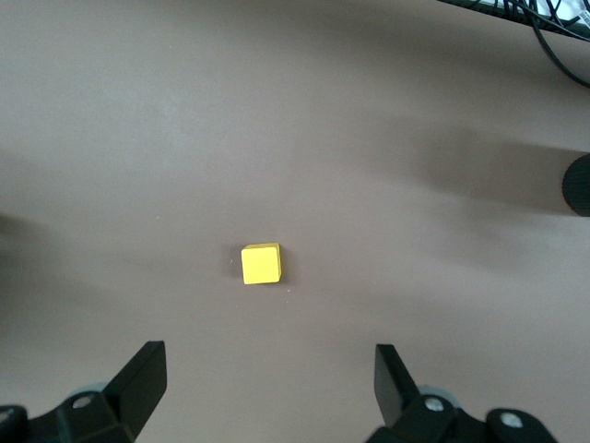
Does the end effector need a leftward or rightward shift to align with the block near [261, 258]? left
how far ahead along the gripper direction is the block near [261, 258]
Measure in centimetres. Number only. 32.9
